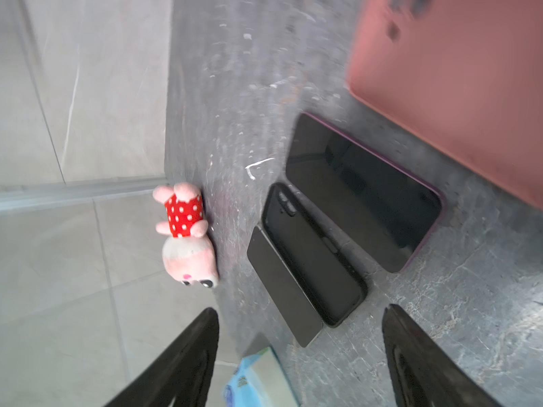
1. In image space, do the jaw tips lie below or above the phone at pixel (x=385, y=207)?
Below
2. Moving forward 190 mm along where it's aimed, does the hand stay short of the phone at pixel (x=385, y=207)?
No
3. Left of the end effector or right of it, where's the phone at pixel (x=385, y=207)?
Right
